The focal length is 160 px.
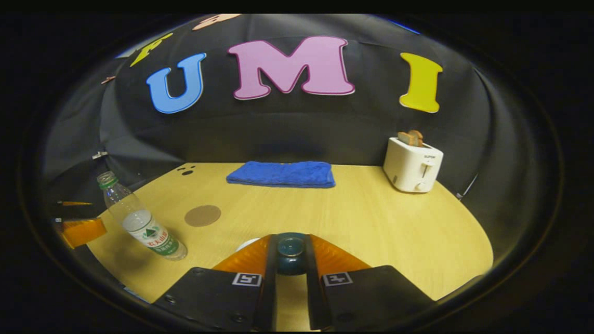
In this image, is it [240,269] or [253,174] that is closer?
[240,269]

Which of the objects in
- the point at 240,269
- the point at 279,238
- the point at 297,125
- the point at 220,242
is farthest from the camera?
the point at 297,125

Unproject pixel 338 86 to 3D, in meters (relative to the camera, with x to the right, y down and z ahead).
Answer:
(0.132, -0.295, 0.417)

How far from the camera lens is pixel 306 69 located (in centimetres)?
38.8

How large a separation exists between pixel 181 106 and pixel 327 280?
73.1cm

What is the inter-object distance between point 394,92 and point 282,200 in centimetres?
55.4

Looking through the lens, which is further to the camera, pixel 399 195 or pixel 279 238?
pixel 399 195

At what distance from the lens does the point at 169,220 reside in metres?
0.29

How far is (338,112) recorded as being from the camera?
1.588 feet

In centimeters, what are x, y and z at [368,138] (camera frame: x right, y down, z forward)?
(26.2, -12.4, 52.8)

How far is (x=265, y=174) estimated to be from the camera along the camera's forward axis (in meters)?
0.54

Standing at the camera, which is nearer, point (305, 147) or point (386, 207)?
point (386, 207)

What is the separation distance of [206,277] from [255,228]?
0.855 ft

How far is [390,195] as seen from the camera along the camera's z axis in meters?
0.39

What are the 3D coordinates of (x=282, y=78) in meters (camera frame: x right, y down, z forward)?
(-0.038, -0.324, 0.417)

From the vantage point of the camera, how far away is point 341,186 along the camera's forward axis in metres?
0.46

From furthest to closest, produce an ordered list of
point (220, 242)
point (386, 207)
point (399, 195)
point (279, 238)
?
1. point (399, 195)
2. point (386, 207)
3. point (220, 242)
4. point (279, 238)

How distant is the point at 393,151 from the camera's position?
1.447ft

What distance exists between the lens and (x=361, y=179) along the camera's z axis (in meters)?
0.49

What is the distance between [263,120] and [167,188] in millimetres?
491

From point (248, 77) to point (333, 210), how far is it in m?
0.52

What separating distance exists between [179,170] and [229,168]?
32.1 centimetres

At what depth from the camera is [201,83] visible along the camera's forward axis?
0.41m
